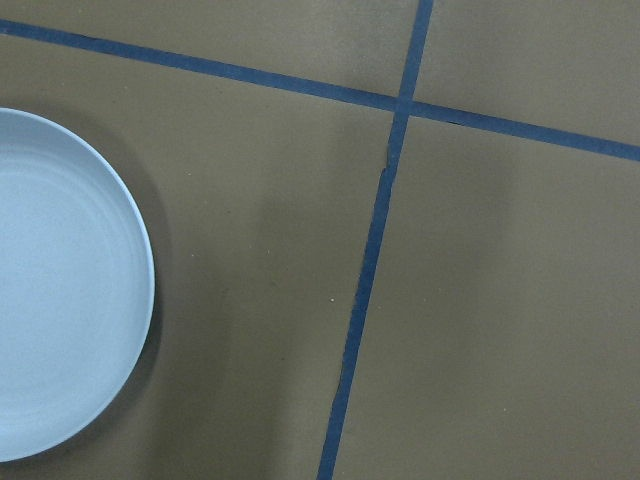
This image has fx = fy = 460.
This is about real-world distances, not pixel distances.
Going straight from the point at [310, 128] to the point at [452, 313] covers 16.0 centimeters.
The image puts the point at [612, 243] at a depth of 31.4 centimeters.
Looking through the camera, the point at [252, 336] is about 31.9 centimeters away.
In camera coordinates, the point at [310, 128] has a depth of 32.1 centimeters.
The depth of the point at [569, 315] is 31.3 centimeters.
